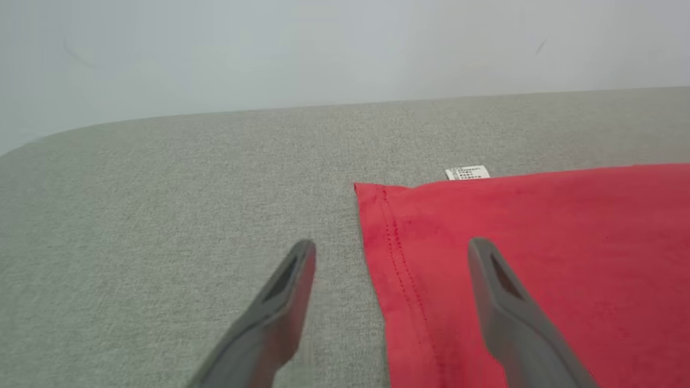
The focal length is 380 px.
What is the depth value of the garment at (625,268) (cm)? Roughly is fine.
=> 16
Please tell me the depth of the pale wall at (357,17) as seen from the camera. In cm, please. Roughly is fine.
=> 47
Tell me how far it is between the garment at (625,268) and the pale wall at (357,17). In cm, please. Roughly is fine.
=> 41
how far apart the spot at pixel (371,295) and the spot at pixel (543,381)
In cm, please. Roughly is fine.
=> 11
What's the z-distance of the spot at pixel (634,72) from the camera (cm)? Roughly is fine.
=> 50
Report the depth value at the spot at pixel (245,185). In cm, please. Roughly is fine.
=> 24
